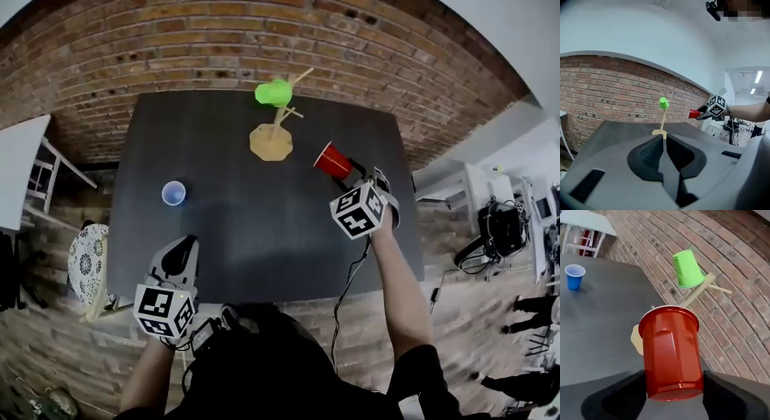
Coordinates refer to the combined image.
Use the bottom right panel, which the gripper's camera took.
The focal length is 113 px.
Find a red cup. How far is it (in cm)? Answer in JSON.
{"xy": [669, 353], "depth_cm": 8.5}
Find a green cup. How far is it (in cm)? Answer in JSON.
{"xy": [688, 269], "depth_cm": 25.0}
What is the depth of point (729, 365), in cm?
52.5
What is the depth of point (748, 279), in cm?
43.6
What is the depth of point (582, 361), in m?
0.255
